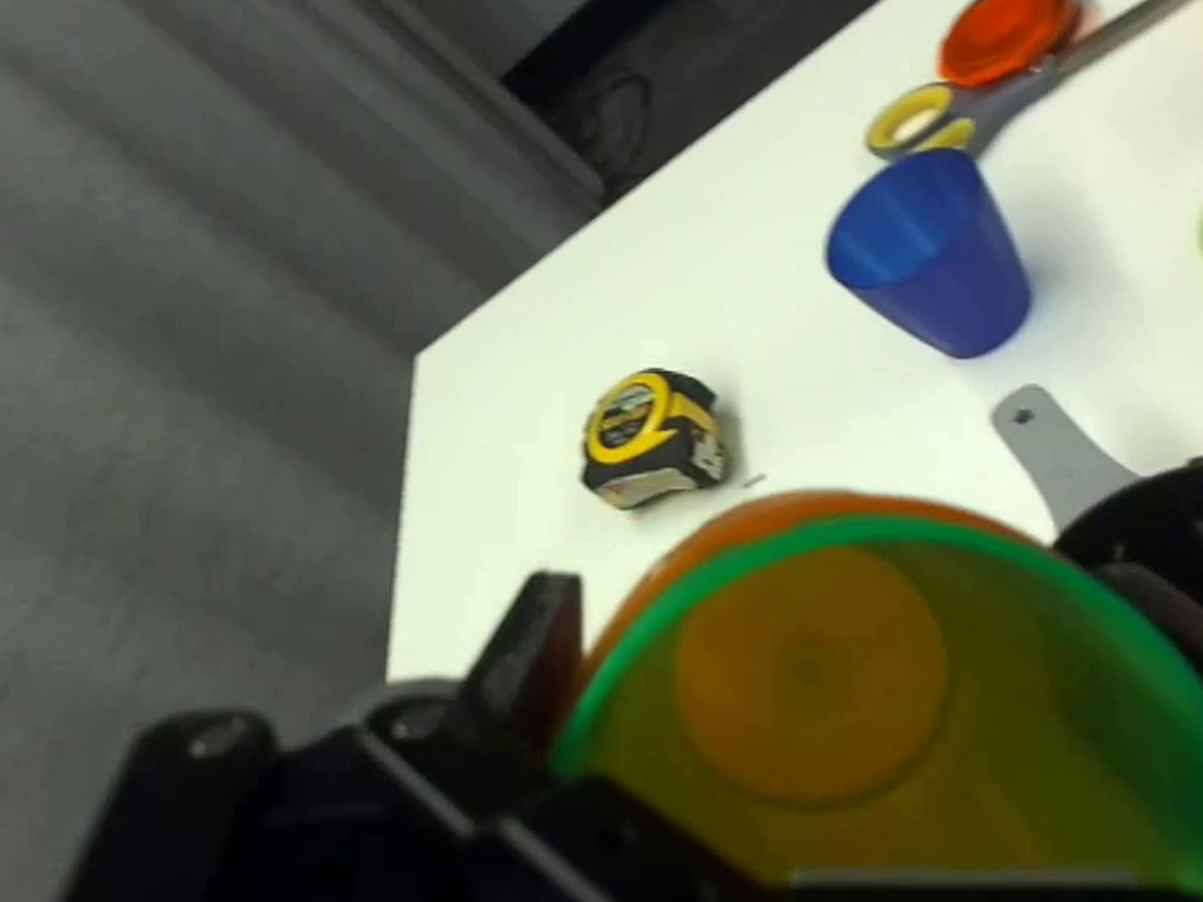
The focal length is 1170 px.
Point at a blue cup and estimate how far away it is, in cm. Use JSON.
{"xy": [936, 265], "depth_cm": 51.2}
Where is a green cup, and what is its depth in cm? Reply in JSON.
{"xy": [1184, 777], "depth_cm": 14.0}
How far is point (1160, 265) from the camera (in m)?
0.519
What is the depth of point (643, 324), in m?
0.800
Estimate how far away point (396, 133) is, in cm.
201.5
